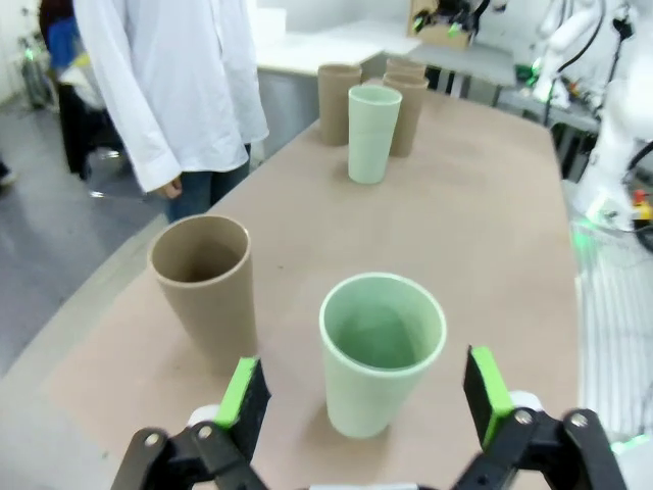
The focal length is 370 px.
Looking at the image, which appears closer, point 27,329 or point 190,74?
point 190,74

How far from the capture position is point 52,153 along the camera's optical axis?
2.56 metres

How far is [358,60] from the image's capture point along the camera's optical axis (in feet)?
4.39

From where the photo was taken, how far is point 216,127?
79.3 cm

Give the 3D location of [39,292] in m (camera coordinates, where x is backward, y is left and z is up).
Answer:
(-1.504, 1.495, -0.212)

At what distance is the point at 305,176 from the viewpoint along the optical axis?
2.195 feet

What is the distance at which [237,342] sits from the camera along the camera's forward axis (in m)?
0.34

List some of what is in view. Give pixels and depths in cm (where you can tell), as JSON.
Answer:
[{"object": "worktop", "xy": [489, 225], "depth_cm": 58.8}, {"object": "mint cup", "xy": [383, 351], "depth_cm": 33.2}, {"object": "tan cup", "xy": [203, 282]}]

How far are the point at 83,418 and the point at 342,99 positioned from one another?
67.1cm

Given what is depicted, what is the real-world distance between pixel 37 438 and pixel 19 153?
2.99 metres

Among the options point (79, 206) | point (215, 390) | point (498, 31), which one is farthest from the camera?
point (498, 31)

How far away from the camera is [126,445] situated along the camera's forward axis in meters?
0.30

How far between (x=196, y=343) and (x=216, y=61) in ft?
2.10

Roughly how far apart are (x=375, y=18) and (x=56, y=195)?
3028 millimetres

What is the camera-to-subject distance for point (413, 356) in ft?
0.96

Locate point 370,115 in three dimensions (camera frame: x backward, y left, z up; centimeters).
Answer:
(-55.6, -6.9, 21.4)

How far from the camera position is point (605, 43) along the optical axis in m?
2.04

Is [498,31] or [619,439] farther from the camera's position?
[498,31]
